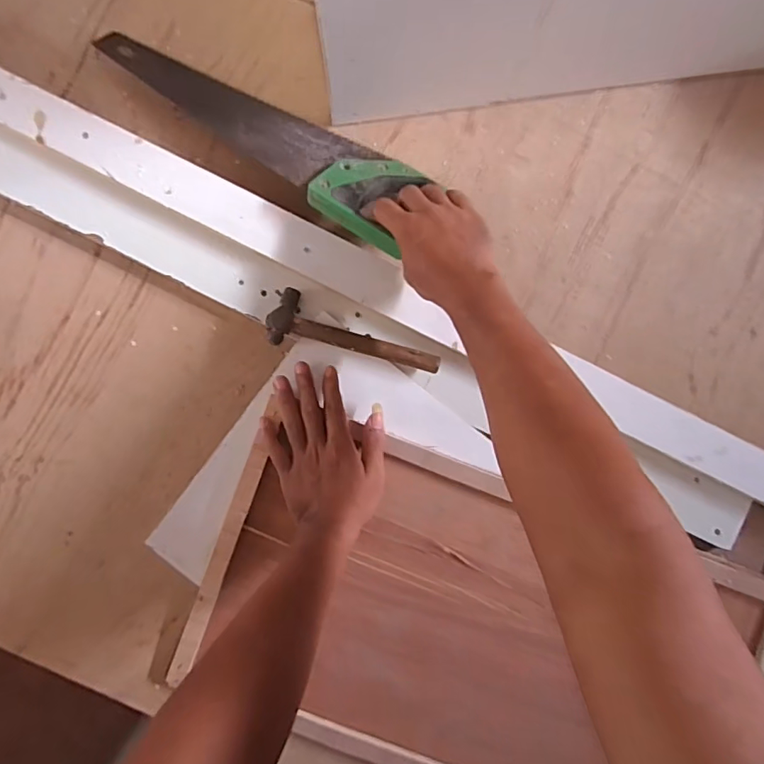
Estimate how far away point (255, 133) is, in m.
0.55
